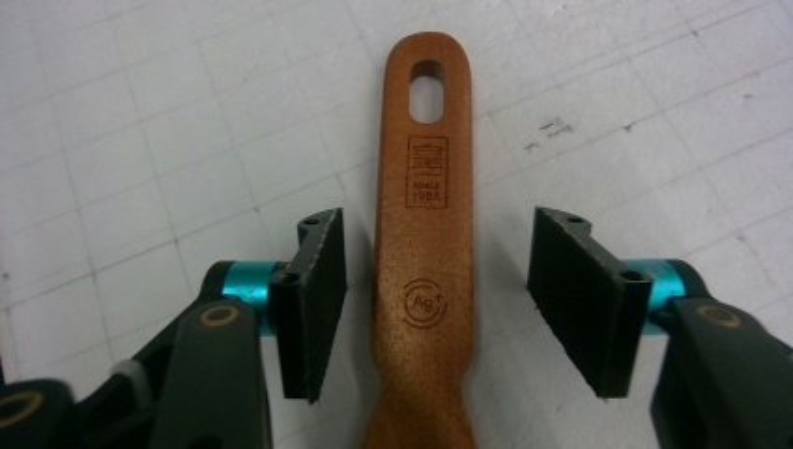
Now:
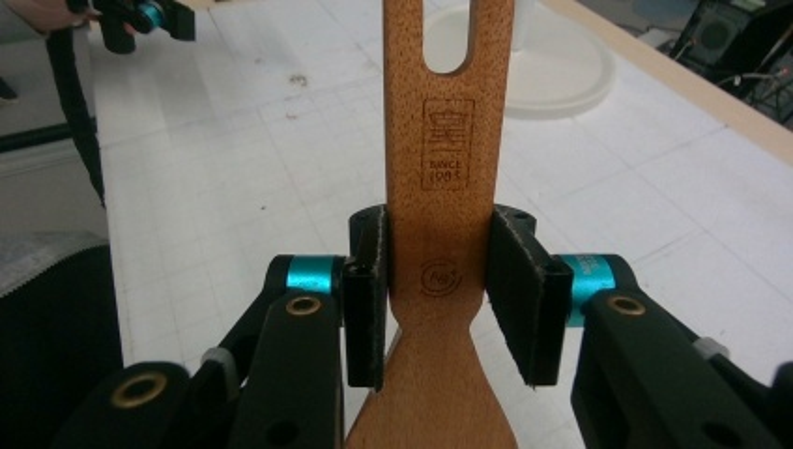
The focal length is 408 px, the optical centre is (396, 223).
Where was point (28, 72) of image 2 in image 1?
out of view
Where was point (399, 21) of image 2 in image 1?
moved
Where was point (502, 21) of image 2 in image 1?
moved
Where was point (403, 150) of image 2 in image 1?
moved
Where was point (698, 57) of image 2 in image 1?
out of view
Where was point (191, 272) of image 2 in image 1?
[99, 86]
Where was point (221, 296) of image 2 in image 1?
[158, 139]
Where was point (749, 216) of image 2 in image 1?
out of view
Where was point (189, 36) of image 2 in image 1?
out of view
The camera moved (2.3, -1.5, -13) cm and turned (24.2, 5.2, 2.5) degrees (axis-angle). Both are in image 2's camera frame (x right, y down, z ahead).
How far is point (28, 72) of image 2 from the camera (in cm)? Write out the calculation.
In image 1: out of view, so can't triangulate
Estimated depth ≈ 141.2 cm
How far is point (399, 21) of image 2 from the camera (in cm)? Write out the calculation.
In image 1: it moved, so can't triangulate
Estimated depth ≈ 8.1 cm
